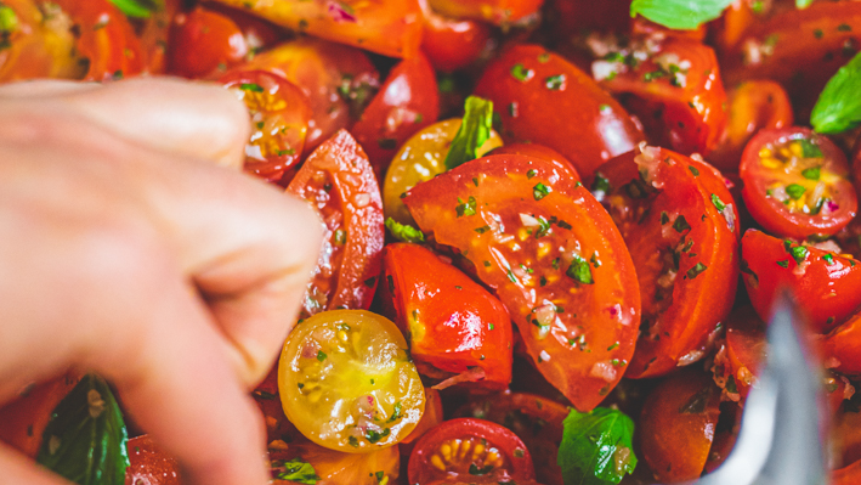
1. The yellow cherry tomato at (x=349, y=382) — depth (inches)?
I'd say 8.1 inches.
2. What does the yellow cherry tomato at (x=349, y=382) measure across (inches)?
I'd say 1.0 inches.
